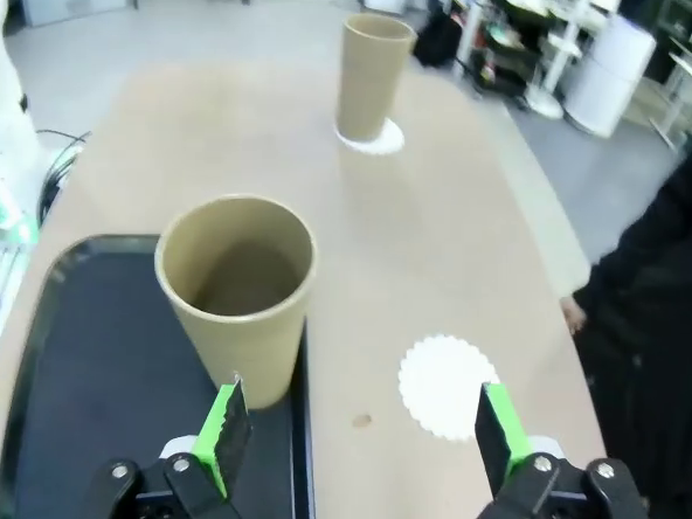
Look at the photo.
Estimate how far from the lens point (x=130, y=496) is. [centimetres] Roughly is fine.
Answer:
8 centimetres
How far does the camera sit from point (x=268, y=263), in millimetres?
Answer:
277 millimetres
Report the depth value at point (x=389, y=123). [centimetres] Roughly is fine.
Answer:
60 centimetres
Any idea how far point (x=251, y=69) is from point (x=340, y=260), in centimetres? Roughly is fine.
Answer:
42 centimetres
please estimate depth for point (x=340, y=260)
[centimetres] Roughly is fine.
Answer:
43 centimetres
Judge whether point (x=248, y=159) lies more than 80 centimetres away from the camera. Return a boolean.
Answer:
false
